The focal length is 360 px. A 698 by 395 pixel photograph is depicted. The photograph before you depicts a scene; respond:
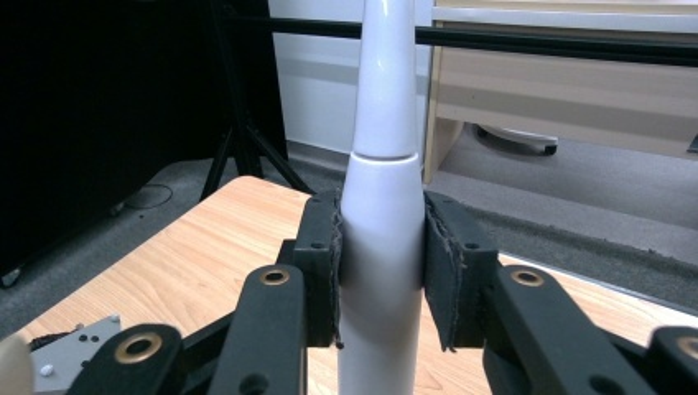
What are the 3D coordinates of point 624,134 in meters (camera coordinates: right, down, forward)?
(0.848, -0.193, 1.088)

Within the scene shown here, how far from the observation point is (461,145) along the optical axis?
1762 mm

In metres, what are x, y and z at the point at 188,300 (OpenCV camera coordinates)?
(-0.182, 0.118, 0.406)

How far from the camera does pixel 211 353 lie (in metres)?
0.065

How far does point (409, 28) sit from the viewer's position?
7.8 centimetres

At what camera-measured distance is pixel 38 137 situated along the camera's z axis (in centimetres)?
111.0

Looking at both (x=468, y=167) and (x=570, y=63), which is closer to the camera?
(x=570, y=63)

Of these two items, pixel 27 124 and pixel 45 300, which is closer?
pixel 27 124

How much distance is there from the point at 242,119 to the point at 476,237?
4.896 ft

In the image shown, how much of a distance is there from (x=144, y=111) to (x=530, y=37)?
134.1cm

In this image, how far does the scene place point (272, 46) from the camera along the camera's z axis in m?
1.436

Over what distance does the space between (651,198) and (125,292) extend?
1716mm

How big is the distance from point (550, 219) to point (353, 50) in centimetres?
96.9

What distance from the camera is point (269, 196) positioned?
0.558m

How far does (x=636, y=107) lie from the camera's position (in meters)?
1.040

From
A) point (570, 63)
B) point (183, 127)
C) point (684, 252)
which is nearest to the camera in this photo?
point (570, 63)

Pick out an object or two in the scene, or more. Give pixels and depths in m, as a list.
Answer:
- upright toothbrush (382, 204): 0.085 m

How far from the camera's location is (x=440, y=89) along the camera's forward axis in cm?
130.5
